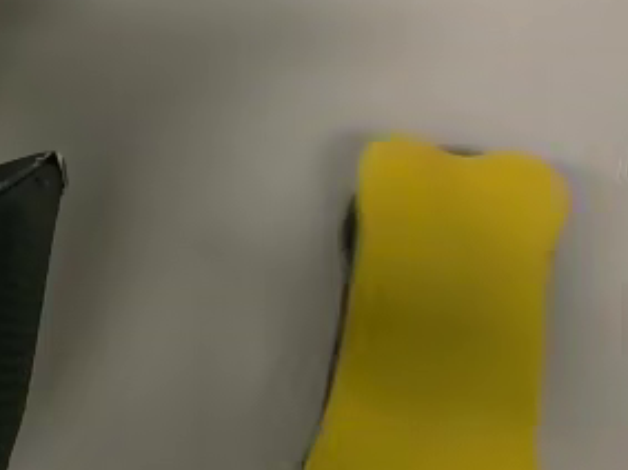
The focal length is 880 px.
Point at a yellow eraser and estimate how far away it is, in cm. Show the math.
Location: (440, 364)
Opposite edges: (338, 349), (542, 379)
Apparent span = √((542 - 338)² + (379 - 349)²) = 206 px
True span ≈ 3.5 cm
Depth = focal length · true span / apparent span = 880 · 3.5 / 206 = 15.0 cm
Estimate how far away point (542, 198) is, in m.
0.161
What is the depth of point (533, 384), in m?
0.150
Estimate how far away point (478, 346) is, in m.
0.153
